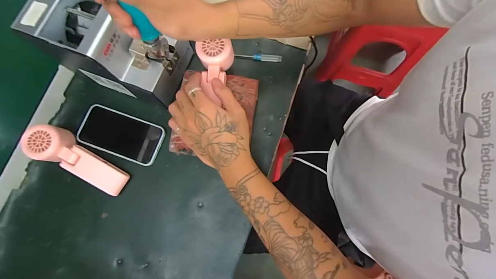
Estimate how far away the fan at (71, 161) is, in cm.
39.8
